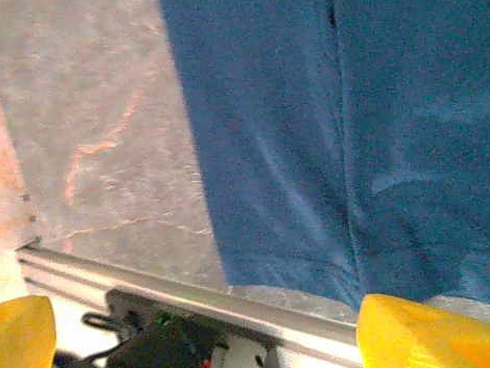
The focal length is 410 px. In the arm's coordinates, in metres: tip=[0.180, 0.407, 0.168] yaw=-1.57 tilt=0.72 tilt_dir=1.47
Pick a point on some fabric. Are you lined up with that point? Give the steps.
Fabric: at (354, 47)
Spot straight below the gripper: (407, 146)
Gap right in the picture ≈ -0.031 m
Gap up in the picture ≈ 0.043 m
Picture right, in the arm's axes = (cos(yaw), sin(yaw)) = (cos(-1.57), sin(-1.57)) = (0.001, -1.000)
Picture up, in the arm's axes = (-sin(yaw), cos(yaw)) = (1.000, 0.001)
Move = gap right × picture right + gap up × picture up = -0.031 × (0.001, -1.000) + 0.043 × (1.000, 0.001) = (0.043, 0.031) m
New position = tip + move = (0.180, 0.407) + (0.043, 0.031) = (0.223, 0.438) m
Length of the move = √(0.043² + 0.031²) = 0.053 m
Lined up (within 0.02 m)? 0.053 ≥ 0.02, so no
